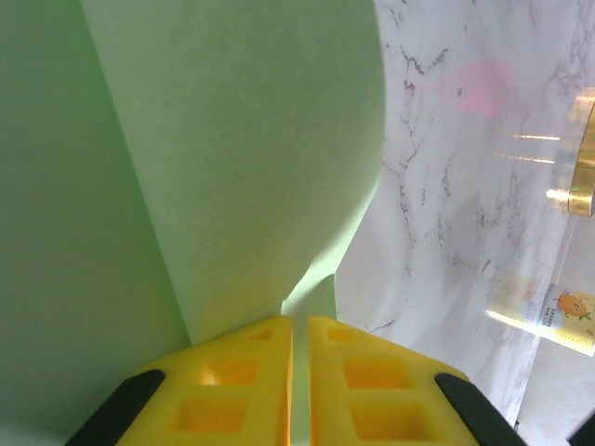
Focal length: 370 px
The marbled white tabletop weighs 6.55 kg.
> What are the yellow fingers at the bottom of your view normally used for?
They are used for gripping and holding objects.
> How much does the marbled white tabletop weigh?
6.55 kg
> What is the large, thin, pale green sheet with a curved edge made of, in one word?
Paper
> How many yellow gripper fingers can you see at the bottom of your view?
There are two yellow gripper fingers.
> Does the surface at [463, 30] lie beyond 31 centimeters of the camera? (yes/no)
No.
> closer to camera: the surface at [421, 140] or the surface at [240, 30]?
The surface at [240, 30].
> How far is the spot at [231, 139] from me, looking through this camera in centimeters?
Roughly 6.9 centimeters.
